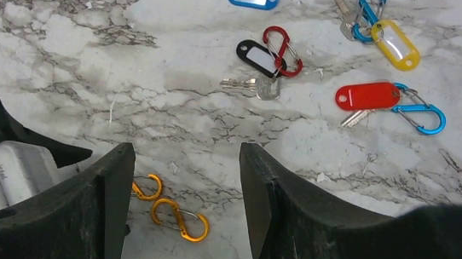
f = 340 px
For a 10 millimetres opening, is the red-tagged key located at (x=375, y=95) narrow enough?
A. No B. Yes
A. No
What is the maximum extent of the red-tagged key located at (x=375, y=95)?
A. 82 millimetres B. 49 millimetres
B. 49 millimetres
